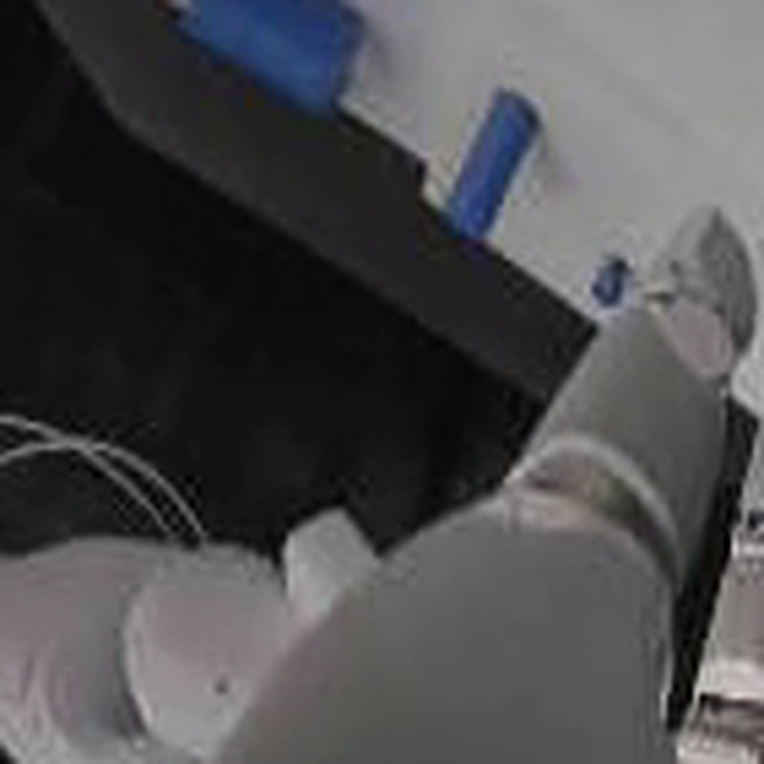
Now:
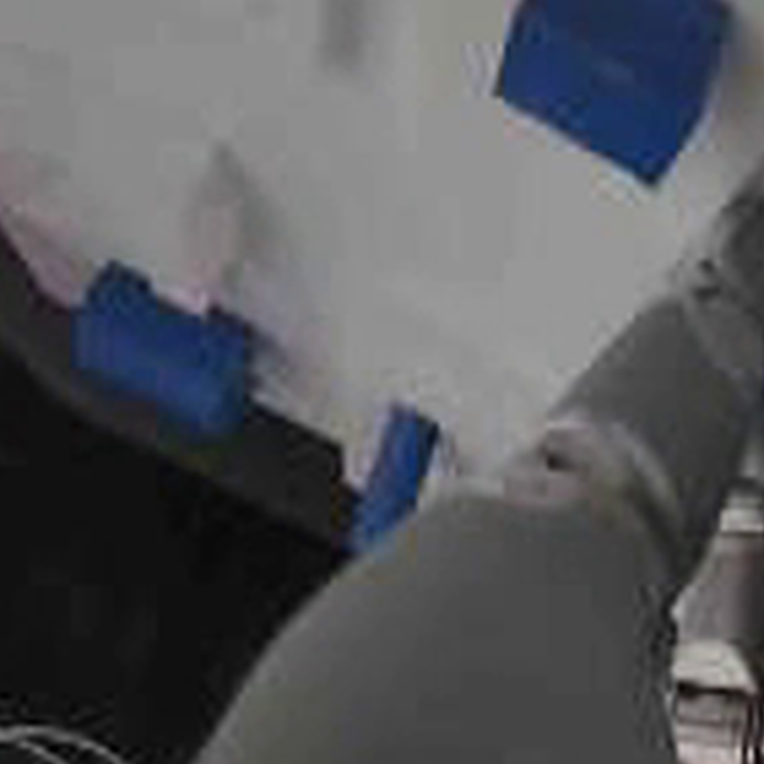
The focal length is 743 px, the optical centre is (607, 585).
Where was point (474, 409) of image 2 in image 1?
[576, 99]
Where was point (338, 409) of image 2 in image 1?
[435, 108]
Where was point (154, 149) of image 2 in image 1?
out of view
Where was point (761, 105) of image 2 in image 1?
out of view
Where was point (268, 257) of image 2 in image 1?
out of view
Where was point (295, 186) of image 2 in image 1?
out of view
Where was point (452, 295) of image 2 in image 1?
out of view
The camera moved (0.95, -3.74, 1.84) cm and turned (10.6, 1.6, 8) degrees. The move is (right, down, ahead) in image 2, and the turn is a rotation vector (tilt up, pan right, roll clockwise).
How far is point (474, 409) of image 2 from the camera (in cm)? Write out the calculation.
In image 1: (576, 99)
Lens distortion: too large to triangulate
Estimated depth ≈ 19.6 cm
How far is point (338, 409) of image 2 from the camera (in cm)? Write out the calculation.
In image 1: (435, 108)
Lens distortion: too large to triangulate
Estimated depth ≈ 27.0 cm
